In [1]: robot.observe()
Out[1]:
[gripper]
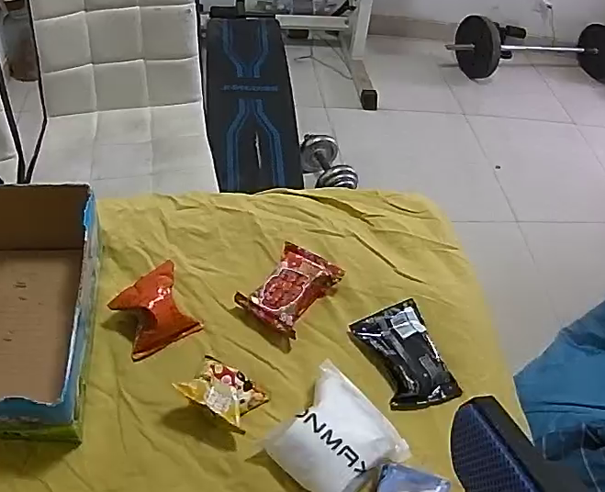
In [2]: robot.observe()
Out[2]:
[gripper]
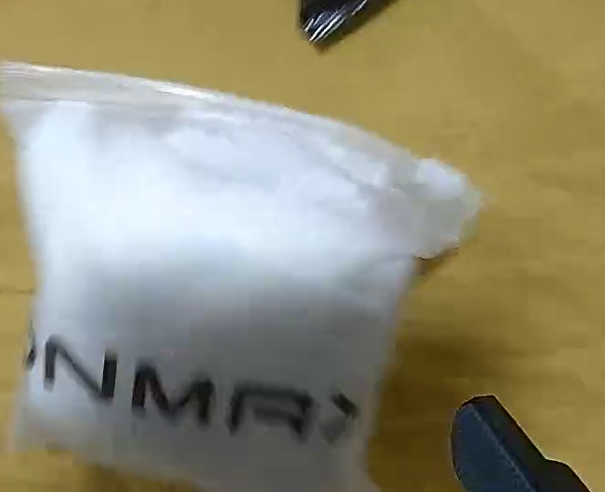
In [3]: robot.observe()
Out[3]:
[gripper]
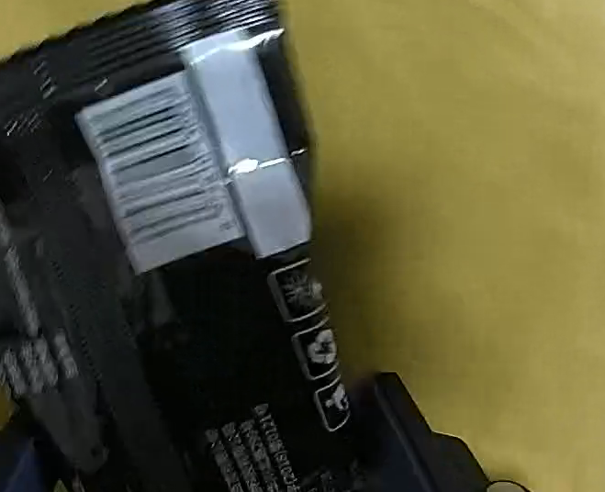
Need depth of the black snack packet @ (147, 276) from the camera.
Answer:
About 78 mm.
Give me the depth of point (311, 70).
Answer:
Roughly 92 mm from the viewpoint.
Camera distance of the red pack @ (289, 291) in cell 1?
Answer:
Maybe 646 mm.
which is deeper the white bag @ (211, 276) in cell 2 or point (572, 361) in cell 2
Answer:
The farther one is point (572, 361) in cell 2.
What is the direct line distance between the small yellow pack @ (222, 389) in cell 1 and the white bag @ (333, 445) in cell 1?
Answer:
It's about 126 mm.
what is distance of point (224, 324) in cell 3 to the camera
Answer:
I'd say 83 mm.
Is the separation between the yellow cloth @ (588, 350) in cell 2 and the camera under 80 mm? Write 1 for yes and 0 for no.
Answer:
0
